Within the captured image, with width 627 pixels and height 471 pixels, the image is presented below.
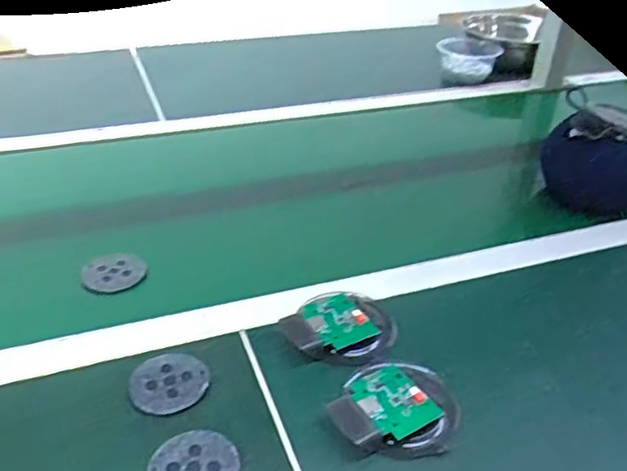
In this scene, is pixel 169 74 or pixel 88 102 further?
pixel 169 74

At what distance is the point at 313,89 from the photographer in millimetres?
1299

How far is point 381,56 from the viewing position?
46.21 inches

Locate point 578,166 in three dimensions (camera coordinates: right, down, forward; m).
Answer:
(0.311, -0.081, 0.713)

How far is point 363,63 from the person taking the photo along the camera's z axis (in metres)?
1.207

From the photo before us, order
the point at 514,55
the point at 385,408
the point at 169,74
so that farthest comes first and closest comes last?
the point at 169,74 → the point at 514,55 → the point at 385,408

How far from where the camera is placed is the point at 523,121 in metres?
1.026

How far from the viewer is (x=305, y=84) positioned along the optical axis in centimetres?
130.2

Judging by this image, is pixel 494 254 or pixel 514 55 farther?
pixel 514 55

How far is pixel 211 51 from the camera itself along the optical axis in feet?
4.518

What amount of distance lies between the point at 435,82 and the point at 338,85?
254 millimetres

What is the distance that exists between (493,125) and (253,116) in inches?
16.54

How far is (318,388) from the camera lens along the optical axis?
48.4cm

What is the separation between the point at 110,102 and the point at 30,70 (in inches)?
6.05

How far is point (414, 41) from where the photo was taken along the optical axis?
111.1cm

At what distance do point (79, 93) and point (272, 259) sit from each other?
51.9 cm

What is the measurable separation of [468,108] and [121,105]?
652 mm

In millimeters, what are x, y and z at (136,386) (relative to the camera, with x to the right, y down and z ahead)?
(-142, 120, 486)

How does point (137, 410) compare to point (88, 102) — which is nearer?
point (137, 410)

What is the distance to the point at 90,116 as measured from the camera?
1181 millimetres

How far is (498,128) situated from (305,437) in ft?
2.528

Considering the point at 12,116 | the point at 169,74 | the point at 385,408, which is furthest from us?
the point at 169,74

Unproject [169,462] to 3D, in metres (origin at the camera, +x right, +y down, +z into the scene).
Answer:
(-0.102, 0.160, 0.430)
